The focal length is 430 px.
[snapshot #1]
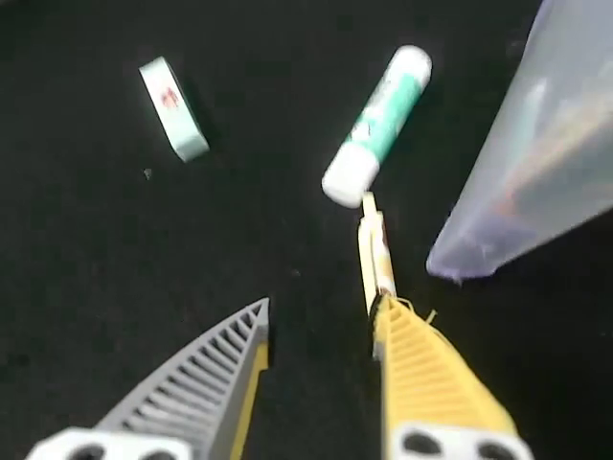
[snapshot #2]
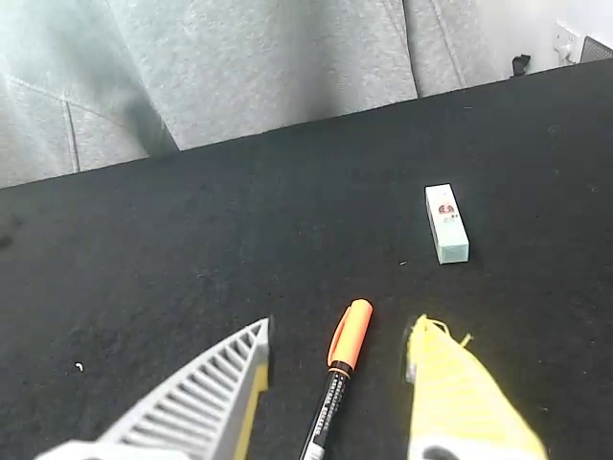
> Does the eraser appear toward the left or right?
right
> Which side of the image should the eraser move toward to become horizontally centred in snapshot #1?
right
